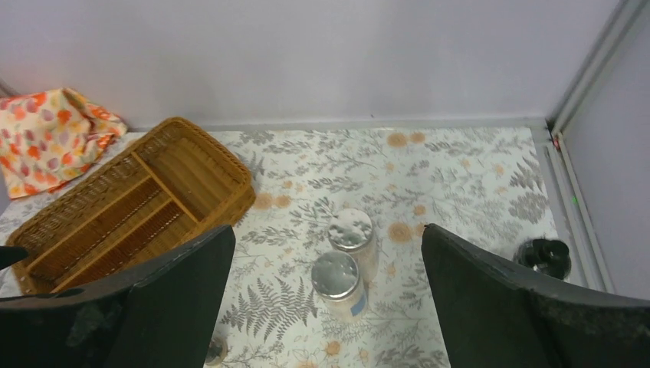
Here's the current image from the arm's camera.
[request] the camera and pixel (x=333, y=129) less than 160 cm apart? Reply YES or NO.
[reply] YES
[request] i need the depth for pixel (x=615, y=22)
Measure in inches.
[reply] approx. 18.8 in
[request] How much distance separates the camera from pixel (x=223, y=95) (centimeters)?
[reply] approx. 70.3 cm
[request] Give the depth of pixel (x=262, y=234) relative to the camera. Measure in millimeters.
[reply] approx. 598 mm
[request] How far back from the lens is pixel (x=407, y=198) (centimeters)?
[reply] approx. 59.1 cm
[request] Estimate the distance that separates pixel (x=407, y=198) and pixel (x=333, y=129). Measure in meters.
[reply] approx. 0.226 m
